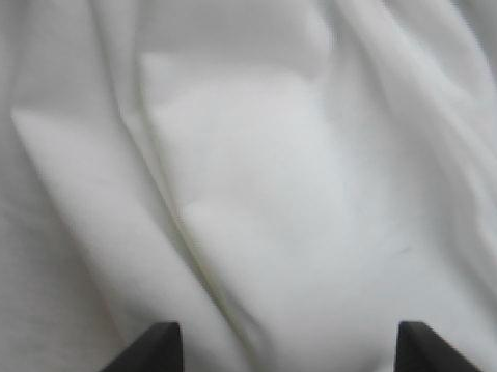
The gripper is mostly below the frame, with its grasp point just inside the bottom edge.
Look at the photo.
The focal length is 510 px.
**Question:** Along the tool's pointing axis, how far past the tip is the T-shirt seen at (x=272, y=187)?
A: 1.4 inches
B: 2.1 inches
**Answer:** A

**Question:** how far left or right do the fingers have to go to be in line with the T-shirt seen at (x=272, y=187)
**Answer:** 0.2 inches left

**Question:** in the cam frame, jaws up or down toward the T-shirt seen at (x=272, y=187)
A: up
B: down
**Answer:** A

